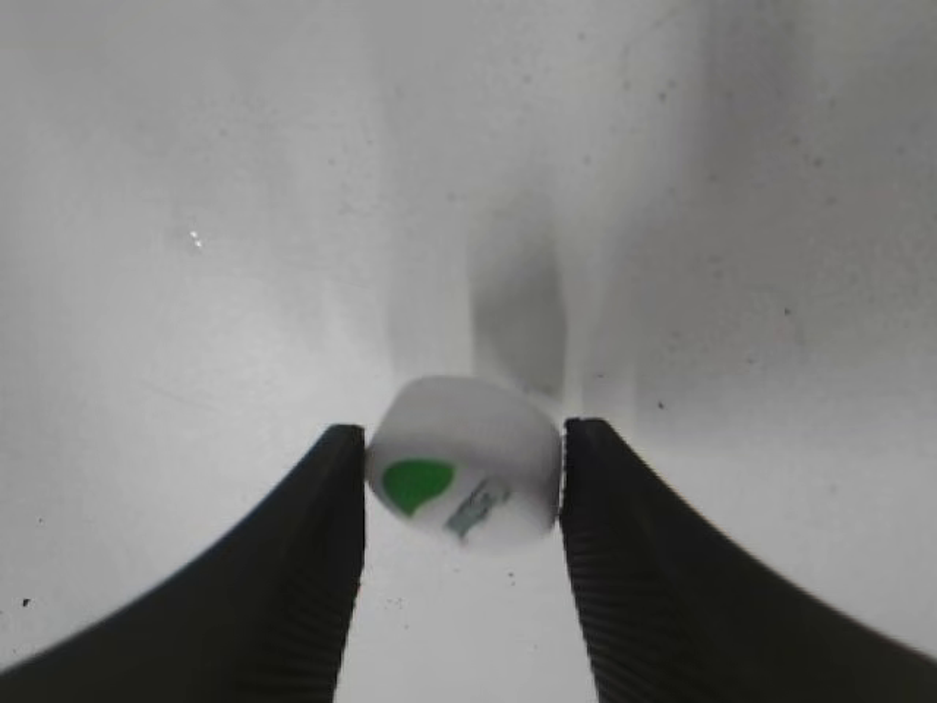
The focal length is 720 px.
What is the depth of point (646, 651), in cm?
7.6
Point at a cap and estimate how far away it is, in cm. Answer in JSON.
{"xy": [466, 476], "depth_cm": 10.6}
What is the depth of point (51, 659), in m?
0.062
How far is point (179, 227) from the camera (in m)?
0.134
